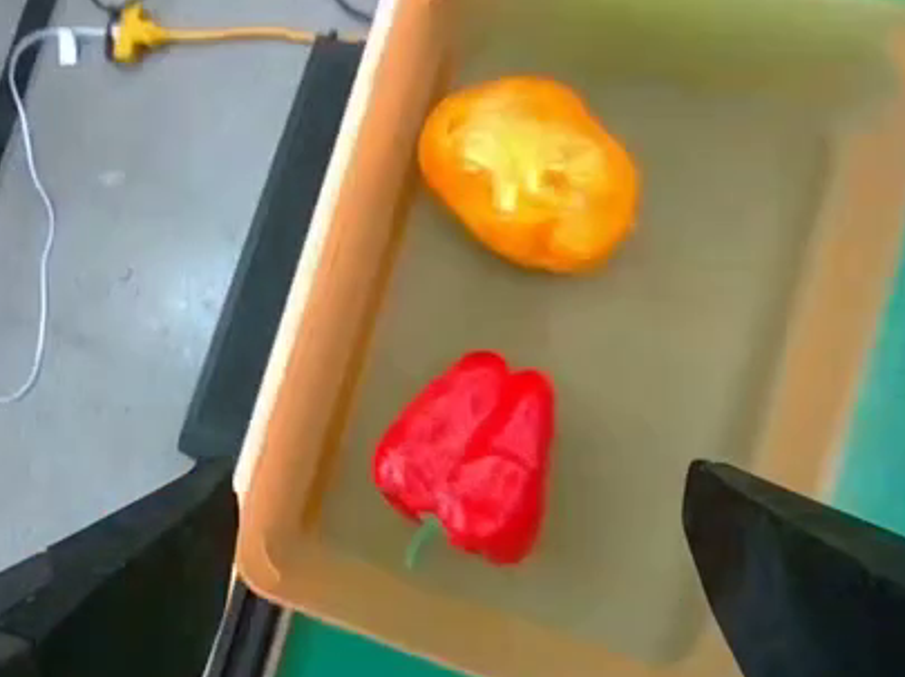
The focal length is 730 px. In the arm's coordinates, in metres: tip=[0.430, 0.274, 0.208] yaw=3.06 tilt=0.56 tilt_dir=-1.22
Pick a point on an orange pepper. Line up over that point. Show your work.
Orange pepper: at (530, 168)
Going straight down, the gripper lands at: (539, 481)
Offset right in the picture ≈ 0.001 m
Offset up in the picture ≈ 0.111 m
Picture right, in the arm's axes = (cos(yaw), sin(yaw)) = (cos(3.06), sin(3.06)) = (-0.997, 0.082)
Picture up, in the arm's axes = (-sin(yaw), cos(yaw)) = (-0.082, -0.997)
Move = offset right × picture right + offset up × picture up = 0.001 × (-0.997, 0.082) + 0.111 × (-0.082, -0.997) = (-0.010, -0.111) m
Target = tip + move = (0.430, 0.274) + (-0.010, -0.111) = (0.420, 0.163) m
Distance to move = √((-0.010)² + (-0.111)²) = 0.111 m
Lined up before the move (within 0.02 m)? 0.111 ≥ 0.02, so no
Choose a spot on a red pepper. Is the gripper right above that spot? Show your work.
Red pepper: at (465, 459)
Going straight down, the gripper lands at: (539, 481)
Offset right in the picture ≈ -0.024 m
Offset up in the picture ≈ 0.007 m
Picture right, in the arm's axes = (cos(yaw), sin(yaw)) = (cos(3.06), sin(3.06)) = (-0.997, 0.082)
Picture up, in the arm's axes = (-sin(yaw), cos(yaw)) = (-0.082, -0.997)
Move = offset right × picture right + offset up × picture up = -0.024 × (-0.997, 0.082) + 0.007 × (-0.082, -0.997) = (0.023, -0.009) m
Target = tip + move = (0.430, 0.274) + (0.023, -0.009) = (0.453, 0.265) m
Distance to move = √(0.023² + (-0.009)²) = 0.025 m
Lined up (within 0.02 m)? 0.025 ≥ 0.02, so no
